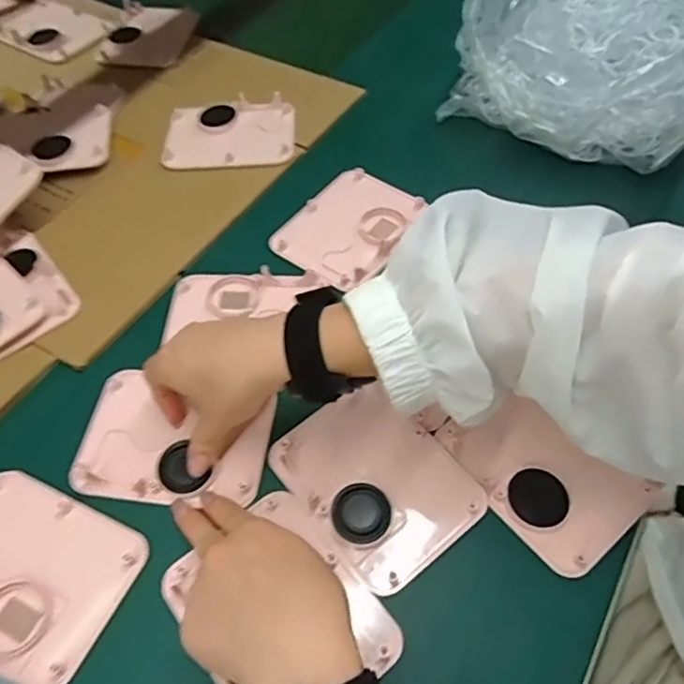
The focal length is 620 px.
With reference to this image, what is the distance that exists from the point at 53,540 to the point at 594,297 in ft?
1.150

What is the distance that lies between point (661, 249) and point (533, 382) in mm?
86

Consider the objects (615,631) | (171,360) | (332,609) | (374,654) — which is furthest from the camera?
(615,631)

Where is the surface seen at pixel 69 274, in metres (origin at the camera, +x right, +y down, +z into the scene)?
(-0.228, -0.057, 0.515)

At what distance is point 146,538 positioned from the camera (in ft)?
1.284

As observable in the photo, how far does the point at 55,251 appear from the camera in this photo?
525 millimetres

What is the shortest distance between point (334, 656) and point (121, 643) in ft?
0.527

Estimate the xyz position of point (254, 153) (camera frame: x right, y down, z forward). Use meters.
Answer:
(-0.085, -0.183, 0.595)

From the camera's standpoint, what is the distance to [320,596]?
11.50 inches

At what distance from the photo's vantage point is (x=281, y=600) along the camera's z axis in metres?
0.285

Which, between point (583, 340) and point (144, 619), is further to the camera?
point (144, 619)

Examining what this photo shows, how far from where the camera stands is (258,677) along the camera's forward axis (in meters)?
0.270

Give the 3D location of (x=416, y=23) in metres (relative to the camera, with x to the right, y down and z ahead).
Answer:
(0.164, -0.700, 1.353)

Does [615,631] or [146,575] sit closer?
[146,575]

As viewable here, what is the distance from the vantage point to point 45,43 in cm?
72.3

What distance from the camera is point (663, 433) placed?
0.294m

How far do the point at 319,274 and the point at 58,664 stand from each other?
32.5cm

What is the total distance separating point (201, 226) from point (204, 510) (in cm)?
26.9

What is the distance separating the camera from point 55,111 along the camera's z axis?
625 mm

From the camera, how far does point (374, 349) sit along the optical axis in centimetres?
31.9

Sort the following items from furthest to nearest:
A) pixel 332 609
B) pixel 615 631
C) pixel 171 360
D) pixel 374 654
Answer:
pixel 615 631, pixel 171 360, pixel 374 654, pixel 332 609

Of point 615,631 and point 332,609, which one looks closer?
point 332,609

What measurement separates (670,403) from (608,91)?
0.337 m
